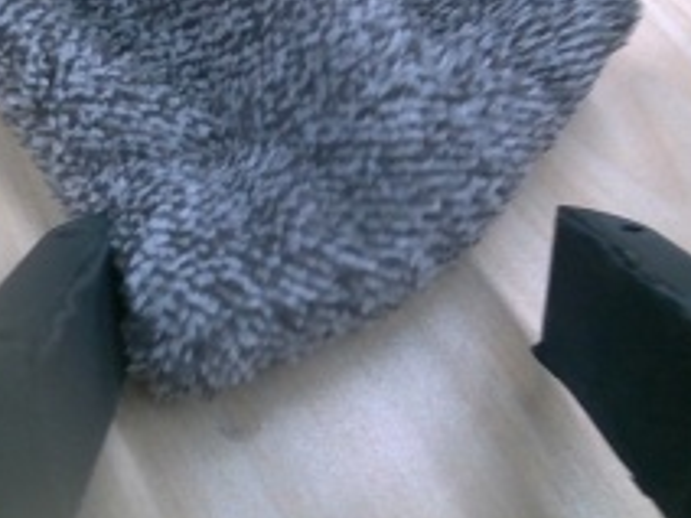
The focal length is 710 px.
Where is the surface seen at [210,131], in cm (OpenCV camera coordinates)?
(-1.8, -1.7, 9.4)

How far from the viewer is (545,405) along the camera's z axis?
0.113 meters

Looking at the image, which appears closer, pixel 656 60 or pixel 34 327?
pixel 34 327

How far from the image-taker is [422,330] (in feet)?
0.377

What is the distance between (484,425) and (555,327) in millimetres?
25

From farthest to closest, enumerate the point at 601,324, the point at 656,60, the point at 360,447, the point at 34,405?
the point at 656,60, the point at 360,447, the point at 601,324, the point at 34,405

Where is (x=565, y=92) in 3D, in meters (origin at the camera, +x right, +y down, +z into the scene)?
(0.031, -0.024, 0.104)

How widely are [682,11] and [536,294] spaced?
79 millimetres

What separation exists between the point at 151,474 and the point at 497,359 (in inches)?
2.16

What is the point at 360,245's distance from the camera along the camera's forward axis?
0.297 feet

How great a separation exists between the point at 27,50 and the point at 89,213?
2.4cm

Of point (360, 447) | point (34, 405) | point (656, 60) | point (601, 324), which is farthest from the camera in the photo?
point (656, 60)

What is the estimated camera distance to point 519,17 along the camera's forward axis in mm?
105

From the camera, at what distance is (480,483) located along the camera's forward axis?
4.18 inches

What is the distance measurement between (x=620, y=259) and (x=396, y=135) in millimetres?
31

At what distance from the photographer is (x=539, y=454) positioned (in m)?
0.109

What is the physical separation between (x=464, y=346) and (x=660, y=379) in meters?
0.042

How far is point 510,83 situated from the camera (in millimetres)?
101

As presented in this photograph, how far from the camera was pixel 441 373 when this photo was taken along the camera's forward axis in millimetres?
112

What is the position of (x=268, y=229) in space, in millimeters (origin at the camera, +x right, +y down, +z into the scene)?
(-10, -4, 88)

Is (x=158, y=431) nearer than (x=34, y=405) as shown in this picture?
No

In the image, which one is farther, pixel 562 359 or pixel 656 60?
pixel 656 60

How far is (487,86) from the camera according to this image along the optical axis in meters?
0.100
